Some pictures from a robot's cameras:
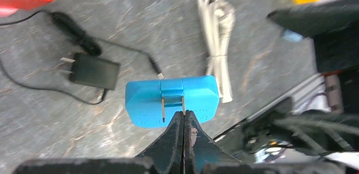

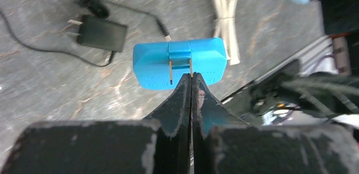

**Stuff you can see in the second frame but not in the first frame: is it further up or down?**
down

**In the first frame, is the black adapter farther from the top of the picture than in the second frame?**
yes

